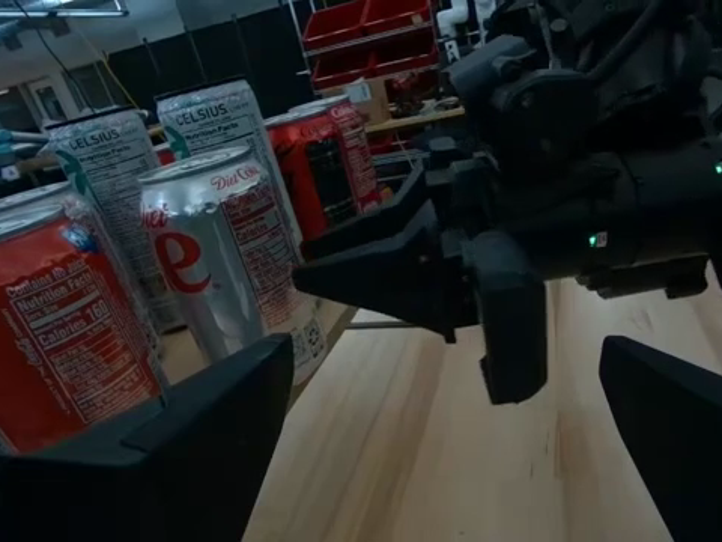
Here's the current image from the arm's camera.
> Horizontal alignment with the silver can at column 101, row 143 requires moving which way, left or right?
left
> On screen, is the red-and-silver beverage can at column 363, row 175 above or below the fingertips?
above
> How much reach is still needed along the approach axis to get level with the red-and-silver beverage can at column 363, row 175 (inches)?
12.2 inches
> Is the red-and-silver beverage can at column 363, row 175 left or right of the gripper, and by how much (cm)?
4.8 centimetres to the left
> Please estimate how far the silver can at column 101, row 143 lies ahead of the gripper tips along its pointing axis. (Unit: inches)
8.5 inches
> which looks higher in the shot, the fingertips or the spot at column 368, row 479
the fingertips
